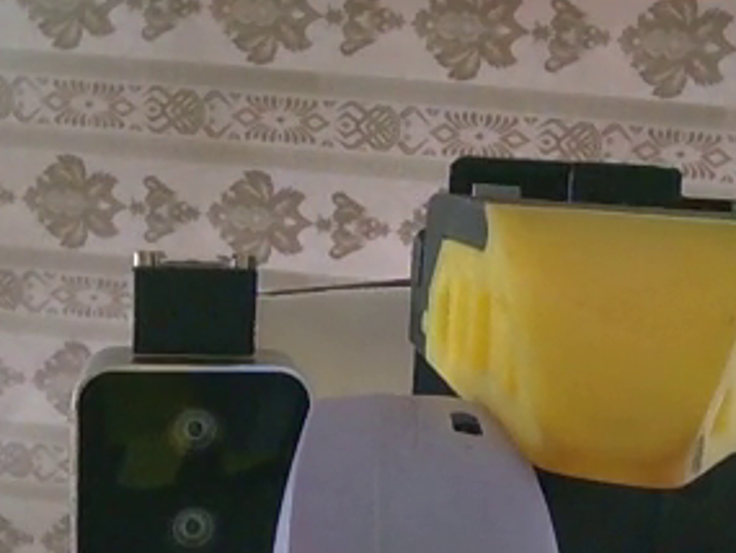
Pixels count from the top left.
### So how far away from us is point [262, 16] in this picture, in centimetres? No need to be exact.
Approximately 68 centimetres.

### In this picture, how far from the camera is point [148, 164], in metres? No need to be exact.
Around 0.71 metres.

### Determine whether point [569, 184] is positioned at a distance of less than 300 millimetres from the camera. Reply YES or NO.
YES.

